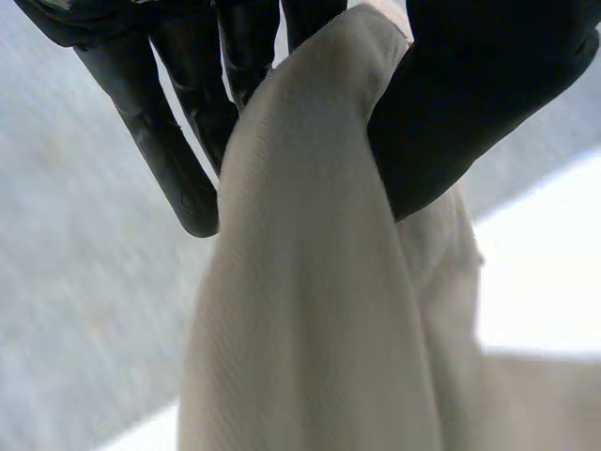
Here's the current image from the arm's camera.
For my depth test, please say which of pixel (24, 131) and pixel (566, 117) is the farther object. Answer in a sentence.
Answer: It's pixel (566, 117).
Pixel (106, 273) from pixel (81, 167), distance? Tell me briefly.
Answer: Just about 154mm.
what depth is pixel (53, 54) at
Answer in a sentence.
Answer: The depth is 510mm.
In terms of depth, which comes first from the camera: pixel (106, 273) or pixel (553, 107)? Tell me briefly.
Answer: Closer: pixel (106, 273)
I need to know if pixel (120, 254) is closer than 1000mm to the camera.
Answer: Yes.
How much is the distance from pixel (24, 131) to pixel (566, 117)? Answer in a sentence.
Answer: They're about 928mm apart.
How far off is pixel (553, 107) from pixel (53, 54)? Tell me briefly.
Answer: 861mm or so.
